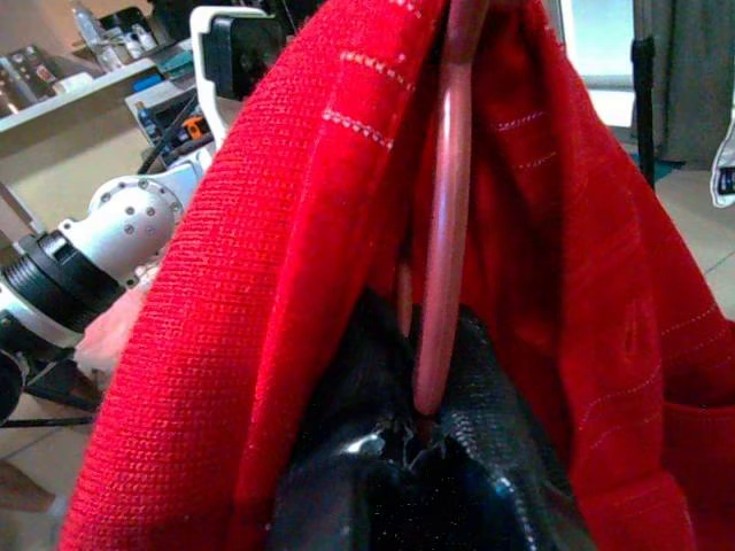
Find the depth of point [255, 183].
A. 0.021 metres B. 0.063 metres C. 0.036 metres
B.

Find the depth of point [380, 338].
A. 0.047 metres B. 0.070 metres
B.

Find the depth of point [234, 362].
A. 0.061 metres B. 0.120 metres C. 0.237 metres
A.

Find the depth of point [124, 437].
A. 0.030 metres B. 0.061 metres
B.

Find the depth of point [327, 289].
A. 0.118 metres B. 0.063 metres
B.

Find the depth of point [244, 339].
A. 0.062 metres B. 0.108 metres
A.

